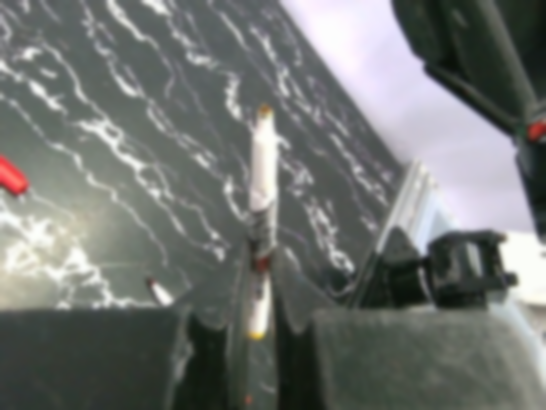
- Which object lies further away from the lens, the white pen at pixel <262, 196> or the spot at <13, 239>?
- The spot at <13, 239>
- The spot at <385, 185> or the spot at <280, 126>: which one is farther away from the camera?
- The spot at <385, 185>
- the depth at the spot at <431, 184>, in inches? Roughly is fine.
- ~26 inches
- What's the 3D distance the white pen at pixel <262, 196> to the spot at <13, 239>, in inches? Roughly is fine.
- ~8 inches
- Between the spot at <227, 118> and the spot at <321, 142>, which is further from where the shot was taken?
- The spot at <321, 142>
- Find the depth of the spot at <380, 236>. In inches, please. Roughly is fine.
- ~20 inches
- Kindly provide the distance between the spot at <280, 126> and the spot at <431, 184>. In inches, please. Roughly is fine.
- ~15 inches
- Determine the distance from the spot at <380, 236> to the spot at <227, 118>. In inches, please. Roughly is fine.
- ~11 inches
